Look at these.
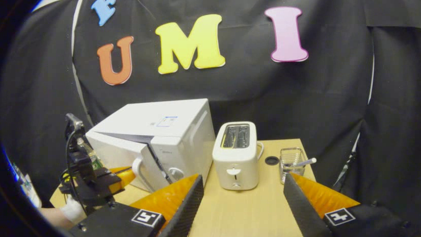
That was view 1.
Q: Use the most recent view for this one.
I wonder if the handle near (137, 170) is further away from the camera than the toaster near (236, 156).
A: No.
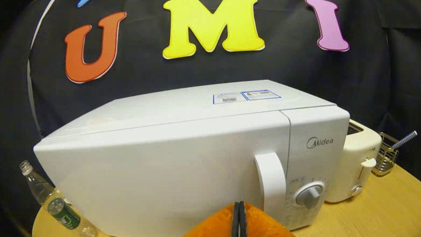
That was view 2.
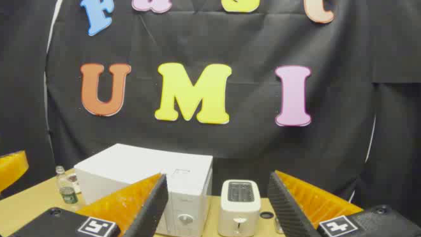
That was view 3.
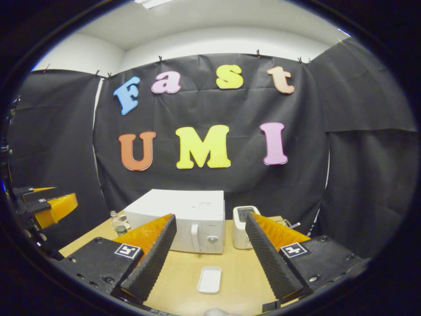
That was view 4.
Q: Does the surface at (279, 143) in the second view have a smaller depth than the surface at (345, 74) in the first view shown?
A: Yes.
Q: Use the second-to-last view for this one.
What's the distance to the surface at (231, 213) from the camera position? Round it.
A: Approximately 54cm.
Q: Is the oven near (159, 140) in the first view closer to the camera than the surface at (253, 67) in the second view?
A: Yes.
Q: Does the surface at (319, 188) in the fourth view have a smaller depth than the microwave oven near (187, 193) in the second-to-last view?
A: No.
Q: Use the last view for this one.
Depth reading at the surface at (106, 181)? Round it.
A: Approximately 95cm.
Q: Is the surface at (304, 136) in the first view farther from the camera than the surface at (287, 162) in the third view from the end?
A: Yes.
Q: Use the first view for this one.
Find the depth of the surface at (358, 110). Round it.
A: Approximately 61cm.
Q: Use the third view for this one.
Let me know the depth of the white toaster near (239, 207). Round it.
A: Approximately 56cm.
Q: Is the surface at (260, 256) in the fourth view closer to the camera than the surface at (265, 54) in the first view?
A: Yes.
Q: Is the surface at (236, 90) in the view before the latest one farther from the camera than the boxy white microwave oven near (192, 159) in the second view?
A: Yes.
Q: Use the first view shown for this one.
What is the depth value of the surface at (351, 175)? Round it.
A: Approximately 76cm.
